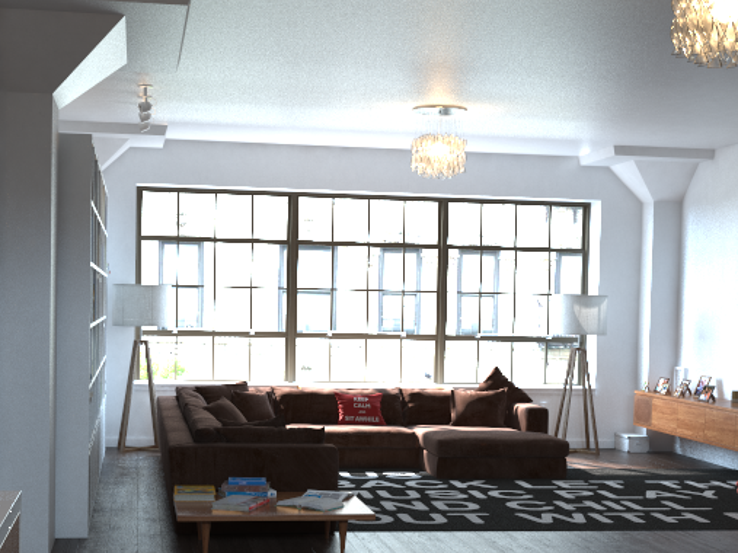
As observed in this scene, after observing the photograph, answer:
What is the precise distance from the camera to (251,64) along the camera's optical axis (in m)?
8.57

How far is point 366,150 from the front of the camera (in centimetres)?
1295

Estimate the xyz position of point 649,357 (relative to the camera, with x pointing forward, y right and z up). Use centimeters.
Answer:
(1313, 286, -83)

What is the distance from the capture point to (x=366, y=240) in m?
13.3

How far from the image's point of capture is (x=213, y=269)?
42.7 ft

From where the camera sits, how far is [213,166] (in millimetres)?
12670

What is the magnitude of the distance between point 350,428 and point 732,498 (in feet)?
10.8

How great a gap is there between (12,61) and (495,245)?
7.45 m

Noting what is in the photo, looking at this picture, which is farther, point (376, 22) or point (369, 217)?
point (369, 217)

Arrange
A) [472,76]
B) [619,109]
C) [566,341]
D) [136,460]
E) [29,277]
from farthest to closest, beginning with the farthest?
1. [566,341]
2. [136,460]
3. [619,109]
4. [472,76]
5. [29,277]

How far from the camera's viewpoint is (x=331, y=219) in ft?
43.5

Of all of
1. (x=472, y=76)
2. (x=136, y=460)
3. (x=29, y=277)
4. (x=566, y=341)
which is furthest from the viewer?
(x=566, y=341)

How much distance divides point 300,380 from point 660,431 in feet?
11.9

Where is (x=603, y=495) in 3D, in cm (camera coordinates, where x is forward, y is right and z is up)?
(988, 181, -169)

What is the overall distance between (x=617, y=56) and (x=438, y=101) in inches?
84.1

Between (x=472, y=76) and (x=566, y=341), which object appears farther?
(x=566, y=341)

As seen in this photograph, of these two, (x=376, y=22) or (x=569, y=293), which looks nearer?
(x=376, y=22)

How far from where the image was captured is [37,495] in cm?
699

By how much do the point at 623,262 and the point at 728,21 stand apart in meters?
8.40

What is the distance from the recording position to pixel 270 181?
12773 millimetres

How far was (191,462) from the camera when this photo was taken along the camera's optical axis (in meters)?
7.83

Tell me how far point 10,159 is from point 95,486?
9.91 feet

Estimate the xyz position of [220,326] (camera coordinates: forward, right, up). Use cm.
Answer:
(1300, -150, -51)
